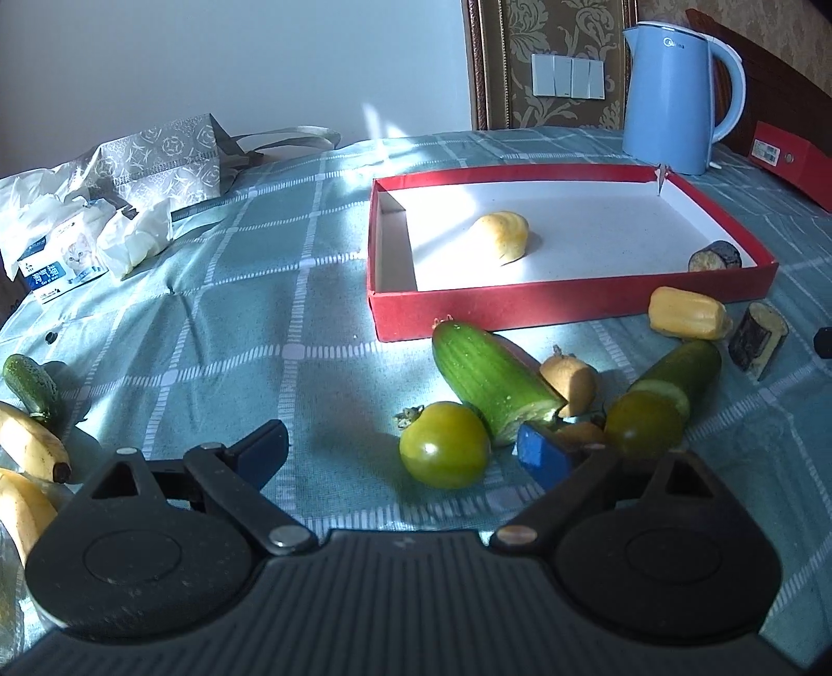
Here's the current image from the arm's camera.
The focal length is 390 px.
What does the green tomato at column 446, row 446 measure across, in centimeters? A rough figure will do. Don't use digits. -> three centimetres
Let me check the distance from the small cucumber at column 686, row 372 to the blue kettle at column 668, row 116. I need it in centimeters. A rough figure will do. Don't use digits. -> forty-nine centimetres
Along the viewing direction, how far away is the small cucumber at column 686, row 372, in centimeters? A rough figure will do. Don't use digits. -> fourteen centimetres
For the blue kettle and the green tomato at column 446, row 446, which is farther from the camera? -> the blue kettle
